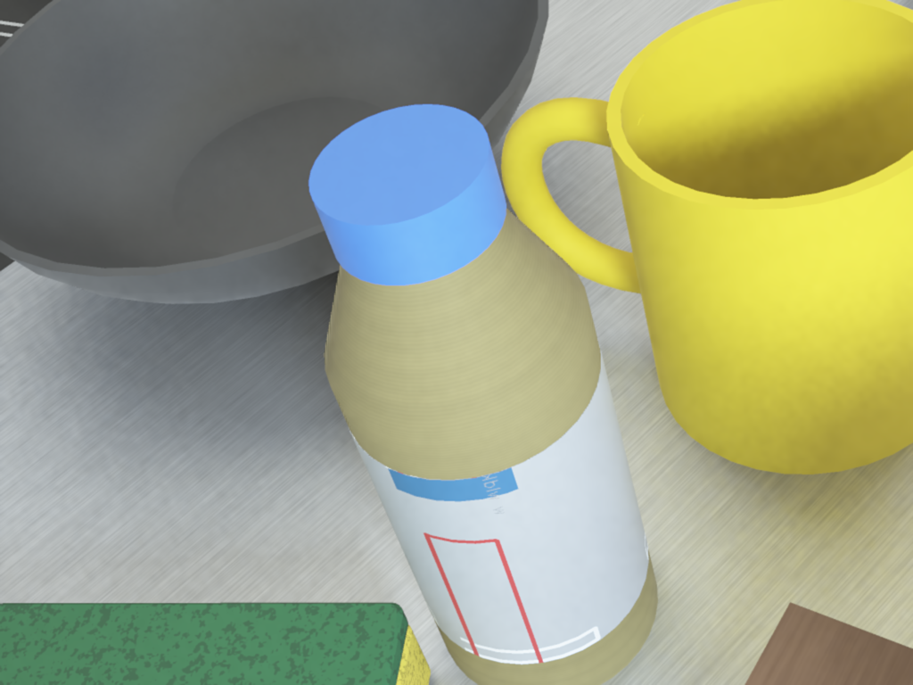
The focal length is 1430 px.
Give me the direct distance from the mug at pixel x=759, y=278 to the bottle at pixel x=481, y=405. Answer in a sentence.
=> A straight line from the mug at pixel x=759, y=278 to the bottle at pixel x=481, y=405 would be 76mm long.
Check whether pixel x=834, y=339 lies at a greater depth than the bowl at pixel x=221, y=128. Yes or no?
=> no
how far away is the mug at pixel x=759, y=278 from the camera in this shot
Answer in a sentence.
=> Relative to the camera, the mug at pixel x=759, y=278 sits at a depth of 283mm.
